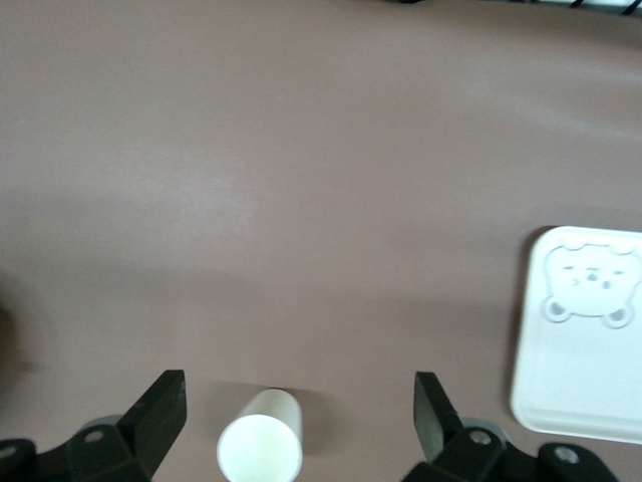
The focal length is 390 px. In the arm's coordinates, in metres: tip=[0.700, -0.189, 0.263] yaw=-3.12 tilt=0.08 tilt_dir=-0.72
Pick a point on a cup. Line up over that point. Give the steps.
Cup: at (259, 449)
Spot straight below the gripper: (330, 293)
Gap right in the picture ~ -0.065 m
Gap up in the picture ~ -0.132 m
Picture right, in the arm's axes = (cos(yaw), sin(yaw)) = (cos(-3.12), sin(-3.12)) = (-1.000, -0.022)
Picture up, in the arm's axes = (-sin(yaw), cos(yaw)) = (0.022, -1.000)
Move = gap right * picture right + gap up * picture up = -0.065 * (-1.000, -0.022) + (-0.132) * (0.022, -1.000) = (0.062, 0.133) m
Goal = tip + move = (0.700, -0.189) + (0.062, 0.133) = (0.762, -0.056) m
Length of the move = sqrt(0.062**2 + 0.133**2) = 0.147 m
Lined up already (within 0.02 m)? 0.147 >= 0.02, so no
